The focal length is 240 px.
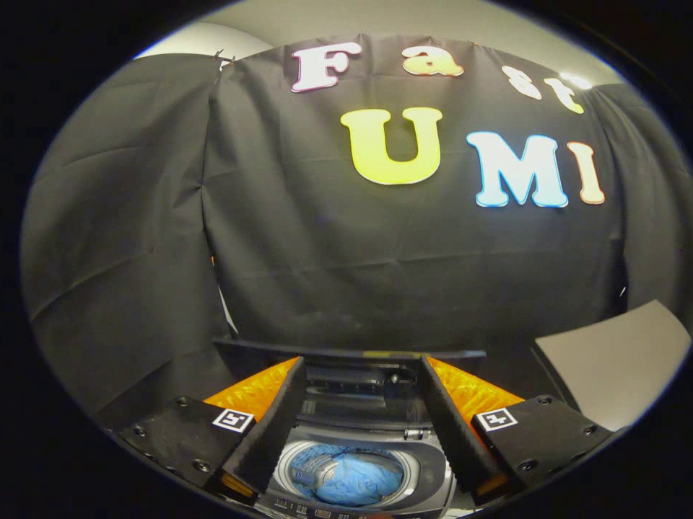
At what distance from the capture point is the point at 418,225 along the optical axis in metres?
0.708

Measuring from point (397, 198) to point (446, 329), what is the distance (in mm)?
535

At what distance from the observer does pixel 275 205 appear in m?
0.689

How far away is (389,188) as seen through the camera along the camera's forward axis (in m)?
0.700

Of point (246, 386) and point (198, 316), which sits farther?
point (198, 316)

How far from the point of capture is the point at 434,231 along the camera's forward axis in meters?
0.703

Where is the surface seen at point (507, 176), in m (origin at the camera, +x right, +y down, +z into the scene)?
(0.521, -0.327, 0.605)

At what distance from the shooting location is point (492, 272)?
0.686 m

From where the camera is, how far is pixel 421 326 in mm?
744

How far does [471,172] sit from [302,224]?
0.574 metres

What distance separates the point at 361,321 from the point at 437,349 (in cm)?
30.7

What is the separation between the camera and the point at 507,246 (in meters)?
0.662

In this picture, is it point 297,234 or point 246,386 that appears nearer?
point 246,386

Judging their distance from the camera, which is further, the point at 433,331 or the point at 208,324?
the point at 433,331

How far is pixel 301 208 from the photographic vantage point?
27.82 inches

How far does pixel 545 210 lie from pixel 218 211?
3.558 feet

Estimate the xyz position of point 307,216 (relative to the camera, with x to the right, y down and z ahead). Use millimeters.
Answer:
(-120, -151, 712)

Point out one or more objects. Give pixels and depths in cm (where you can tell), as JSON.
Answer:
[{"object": "washing machine", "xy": [429, 461]}, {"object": "lid", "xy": [349, 354]}, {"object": "black cloth wall", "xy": [361, 252], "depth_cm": 72.8}]
